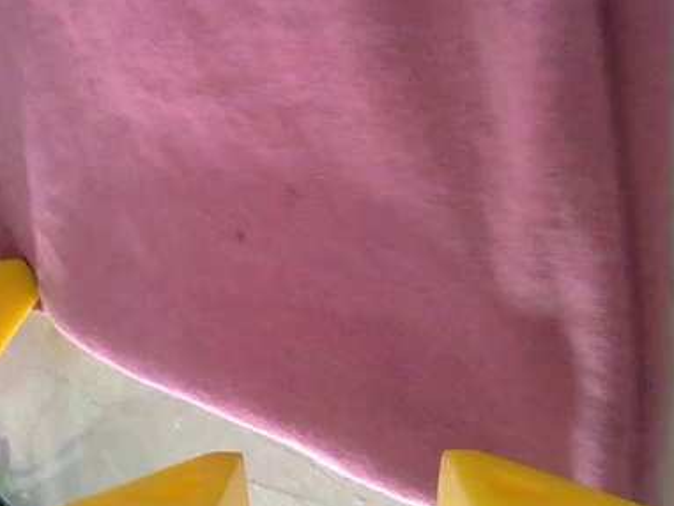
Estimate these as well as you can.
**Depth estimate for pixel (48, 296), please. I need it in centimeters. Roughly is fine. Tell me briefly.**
The camera is 22 cm from pixel (48, 296).

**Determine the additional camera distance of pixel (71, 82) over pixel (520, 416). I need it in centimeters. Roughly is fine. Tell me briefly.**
Pixel (71, 82) is 6 cm farther back.

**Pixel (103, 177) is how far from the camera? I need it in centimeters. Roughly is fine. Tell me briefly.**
18 cm or so.

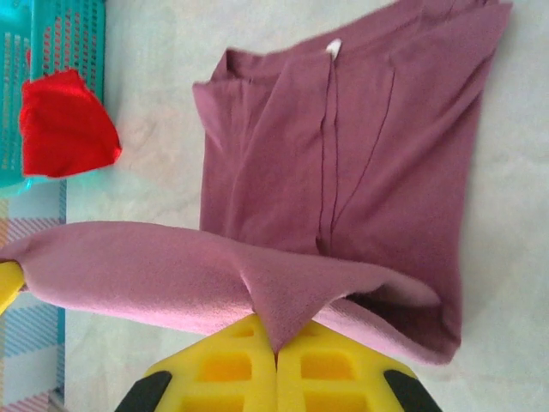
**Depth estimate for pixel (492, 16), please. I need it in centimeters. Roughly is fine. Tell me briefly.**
The camera is 19 cm from pixel (492, 16).

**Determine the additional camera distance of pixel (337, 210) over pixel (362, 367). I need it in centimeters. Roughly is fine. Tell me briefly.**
Pixel (337, 210) is 19 cm farther back.

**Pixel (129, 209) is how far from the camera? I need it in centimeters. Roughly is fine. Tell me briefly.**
47 cm or so.

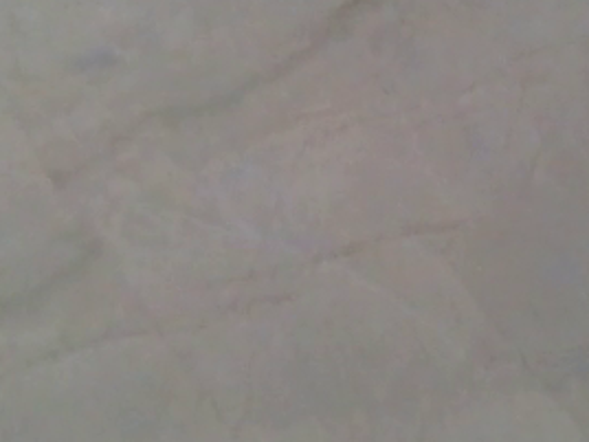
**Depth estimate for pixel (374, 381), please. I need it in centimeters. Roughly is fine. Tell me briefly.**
The camera is 17 cm from pixel (374, 381).

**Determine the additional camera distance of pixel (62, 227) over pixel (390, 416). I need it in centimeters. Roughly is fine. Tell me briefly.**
Pixel (62, 227) is 3 cm farther back.

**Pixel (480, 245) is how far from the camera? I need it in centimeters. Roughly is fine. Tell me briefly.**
19 cm or so.

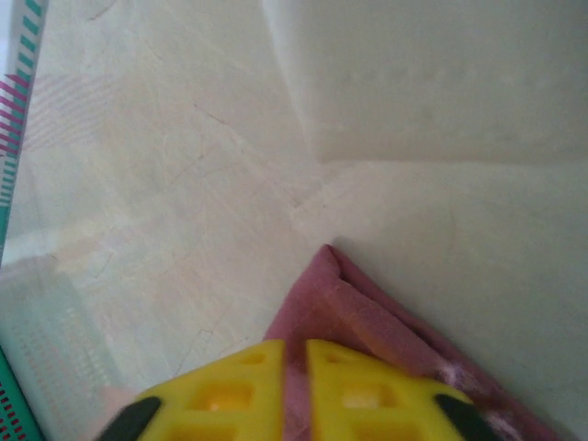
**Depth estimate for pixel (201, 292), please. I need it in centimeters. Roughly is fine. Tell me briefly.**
The camera is 13 cm from pixel (201, 292).

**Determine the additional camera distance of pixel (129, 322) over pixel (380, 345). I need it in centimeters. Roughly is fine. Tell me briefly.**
Pixel (129, 322) is 11 cm farther back.

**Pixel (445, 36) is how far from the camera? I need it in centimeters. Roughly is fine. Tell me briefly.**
6 cm or so.

